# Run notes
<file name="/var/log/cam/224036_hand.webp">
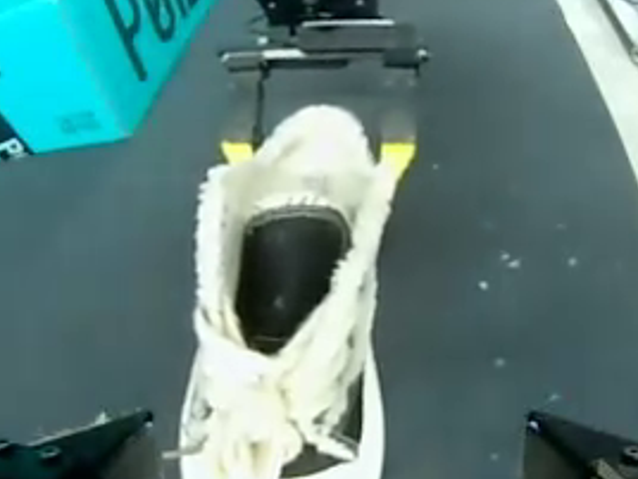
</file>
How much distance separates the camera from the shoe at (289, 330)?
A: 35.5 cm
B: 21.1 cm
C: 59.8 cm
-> B
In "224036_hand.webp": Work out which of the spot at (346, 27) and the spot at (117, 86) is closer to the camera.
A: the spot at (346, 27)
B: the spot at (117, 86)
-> A
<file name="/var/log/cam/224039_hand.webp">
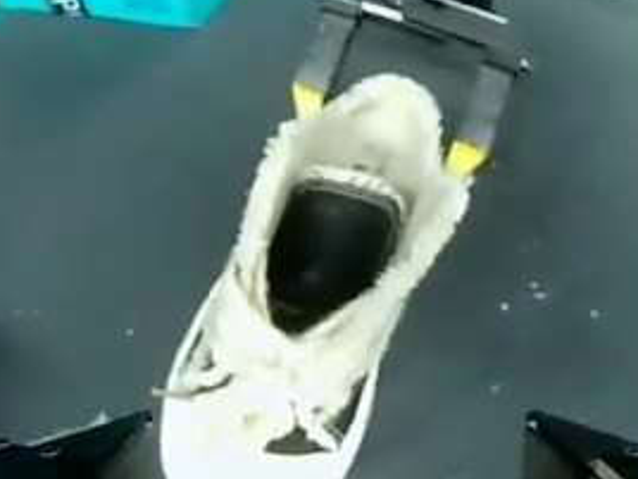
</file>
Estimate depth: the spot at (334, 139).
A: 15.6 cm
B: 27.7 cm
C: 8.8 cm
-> B
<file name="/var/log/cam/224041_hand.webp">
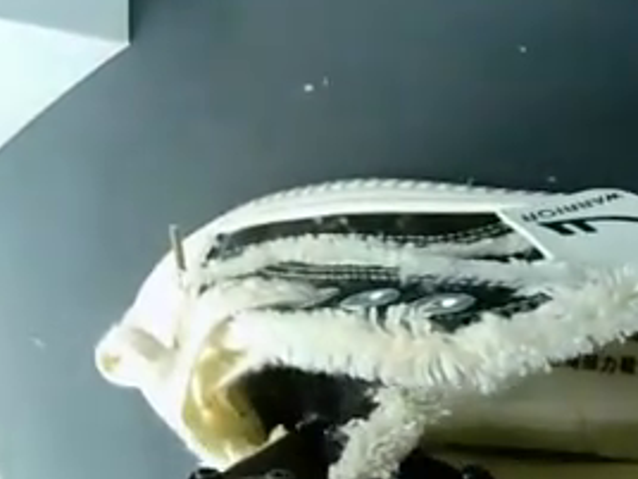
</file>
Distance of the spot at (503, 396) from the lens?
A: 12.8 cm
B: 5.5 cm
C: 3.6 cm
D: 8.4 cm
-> A
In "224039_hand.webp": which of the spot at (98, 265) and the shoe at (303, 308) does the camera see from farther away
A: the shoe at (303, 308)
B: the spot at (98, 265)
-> B
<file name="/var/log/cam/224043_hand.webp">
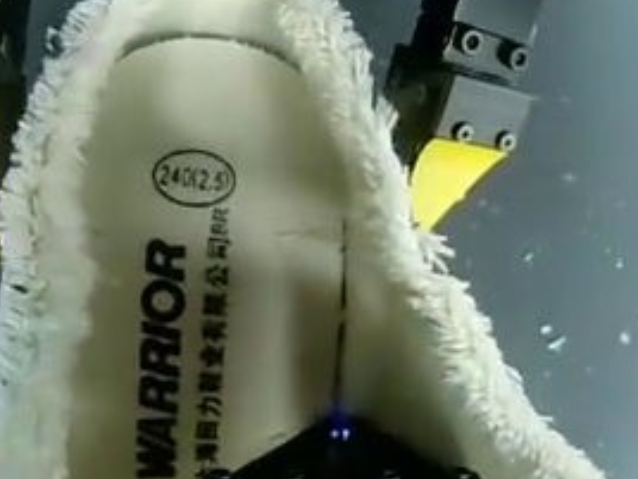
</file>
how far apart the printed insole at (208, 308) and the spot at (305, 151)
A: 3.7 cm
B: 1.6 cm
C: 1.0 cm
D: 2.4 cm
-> A
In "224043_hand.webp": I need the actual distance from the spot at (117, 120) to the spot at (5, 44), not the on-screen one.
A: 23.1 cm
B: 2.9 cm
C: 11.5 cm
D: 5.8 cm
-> B
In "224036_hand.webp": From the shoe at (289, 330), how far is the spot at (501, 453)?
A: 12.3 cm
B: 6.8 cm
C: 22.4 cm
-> A
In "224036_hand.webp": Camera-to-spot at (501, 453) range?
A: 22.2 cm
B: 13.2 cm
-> A
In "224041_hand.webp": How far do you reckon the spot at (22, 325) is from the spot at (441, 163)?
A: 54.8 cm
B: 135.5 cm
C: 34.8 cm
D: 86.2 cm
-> C
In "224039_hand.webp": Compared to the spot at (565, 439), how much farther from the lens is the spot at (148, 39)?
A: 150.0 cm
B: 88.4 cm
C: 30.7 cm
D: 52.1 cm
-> C
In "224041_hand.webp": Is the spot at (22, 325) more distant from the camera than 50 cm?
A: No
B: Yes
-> A
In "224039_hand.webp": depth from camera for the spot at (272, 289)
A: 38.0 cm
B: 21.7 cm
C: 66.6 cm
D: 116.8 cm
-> B
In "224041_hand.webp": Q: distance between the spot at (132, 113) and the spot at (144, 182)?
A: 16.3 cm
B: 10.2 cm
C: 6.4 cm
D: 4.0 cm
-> D
